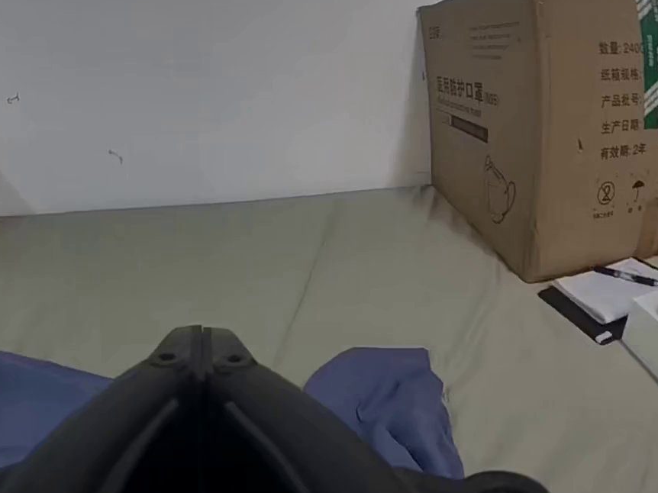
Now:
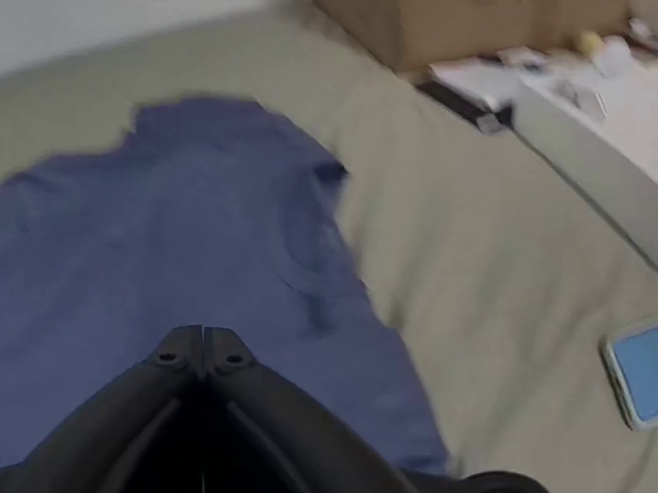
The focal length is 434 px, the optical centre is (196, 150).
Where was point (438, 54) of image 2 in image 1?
[562, 265]
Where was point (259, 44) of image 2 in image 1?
[392, 232]
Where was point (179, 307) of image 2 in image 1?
hidden
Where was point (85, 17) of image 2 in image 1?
[217, 170]
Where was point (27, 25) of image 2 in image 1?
[158, 166]
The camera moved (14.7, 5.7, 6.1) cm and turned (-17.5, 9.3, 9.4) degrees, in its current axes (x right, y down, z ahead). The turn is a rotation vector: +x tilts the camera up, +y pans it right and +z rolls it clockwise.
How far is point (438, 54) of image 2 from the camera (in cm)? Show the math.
In image 1: (562, 265)
Lens distortion: too large to triangulate
Estimated depth ≈ 58.1 cm
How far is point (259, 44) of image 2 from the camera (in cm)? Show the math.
In image 1: (392, 232)
Lens distortion: too large to triangulate
Estimated depth ≈ 85.0 cm
